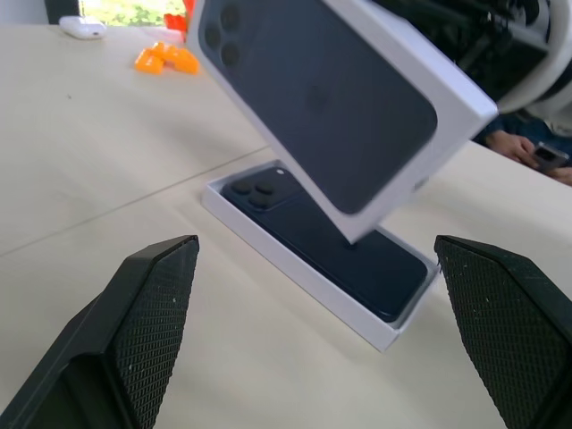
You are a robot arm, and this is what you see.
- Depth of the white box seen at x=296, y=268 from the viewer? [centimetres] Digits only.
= 24.3
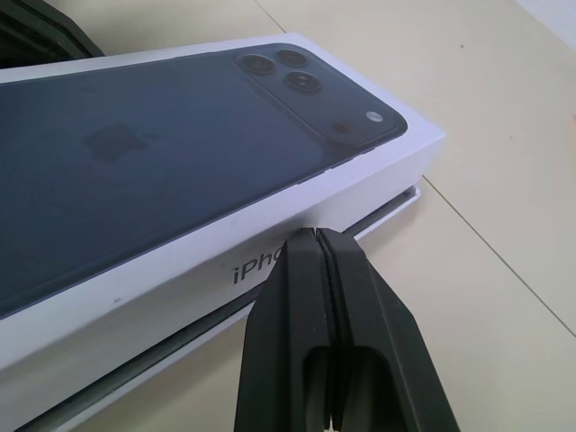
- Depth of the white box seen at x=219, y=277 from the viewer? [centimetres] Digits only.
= 9.2
